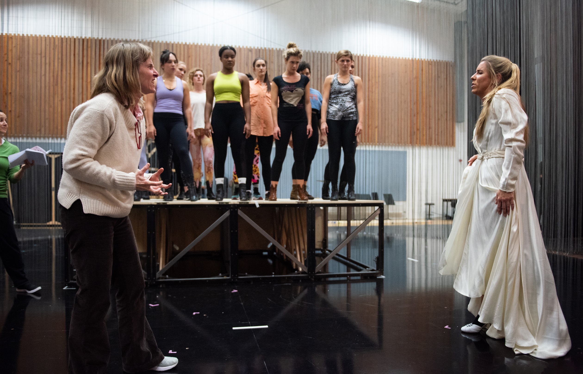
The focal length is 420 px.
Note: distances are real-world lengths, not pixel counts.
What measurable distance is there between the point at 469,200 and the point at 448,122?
5.17 metres

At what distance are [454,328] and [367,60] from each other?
5717mm

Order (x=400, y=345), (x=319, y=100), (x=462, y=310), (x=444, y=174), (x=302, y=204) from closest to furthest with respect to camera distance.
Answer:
1. (x=400, y=345)
2. (x=462, y=310)
3. (x=302, y=204)
4. (x=319, y=100)
5. (x=444, y=174)

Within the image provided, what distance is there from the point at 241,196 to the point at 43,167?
5.83 metres

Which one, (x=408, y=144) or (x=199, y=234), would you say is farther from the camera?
(x=408, y=144)

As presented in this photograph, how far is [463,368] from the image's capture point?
2.07 m

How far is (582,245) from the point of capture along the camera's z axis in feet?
17.4

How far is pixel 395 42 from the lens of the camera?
7.18m

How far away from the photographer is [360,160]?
7133 mm

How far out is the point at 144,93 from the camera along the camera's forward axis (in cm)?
177

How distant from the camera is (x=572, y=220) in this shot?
5258 millimetres

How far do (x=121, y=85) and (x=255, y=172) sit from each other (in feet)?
11.7

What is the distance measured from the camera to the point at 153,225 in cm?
370

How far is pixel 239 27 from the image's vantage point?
7703mm

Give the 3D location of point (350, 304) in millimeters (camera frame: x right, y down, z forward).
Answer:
(451, 900, 3227)

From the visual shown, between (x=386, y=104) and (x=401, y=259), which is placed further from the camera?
(x=386, y=104)

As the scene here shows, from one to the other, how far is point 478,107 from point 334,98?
3.06 metres

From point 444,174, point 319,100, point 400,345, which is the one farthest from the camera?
point 444,174

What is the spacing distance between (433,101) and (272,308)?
18.4 feet

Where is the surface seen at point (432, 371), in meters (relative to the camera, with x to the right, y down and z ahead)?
(0.68, 0.89, 2.04)

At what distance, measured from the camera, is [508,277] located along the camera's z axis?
2.28 m

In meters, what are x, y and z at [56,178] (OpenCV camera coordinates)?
(-4.45, -0.16, 7.99)

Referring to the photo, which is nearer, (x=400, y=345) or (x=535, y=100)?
(x=400, y=345)
